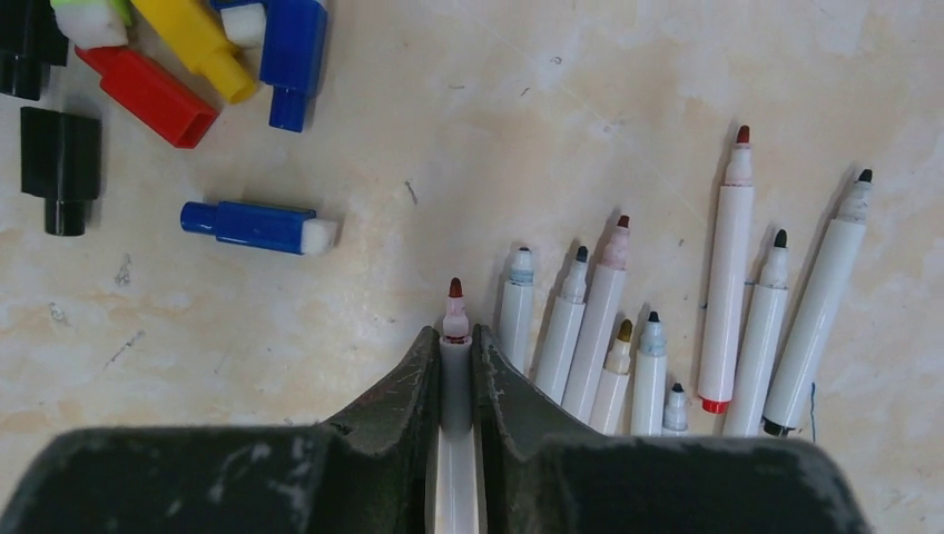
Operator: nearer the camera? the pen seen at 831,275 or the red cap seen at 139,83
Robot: the red cap
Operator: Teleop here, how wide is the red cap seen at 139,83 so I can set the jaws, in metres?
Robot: 0.014 metres
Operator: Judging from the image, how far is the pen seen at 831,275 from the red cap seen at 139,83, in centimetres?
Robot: 20.3 centimetres
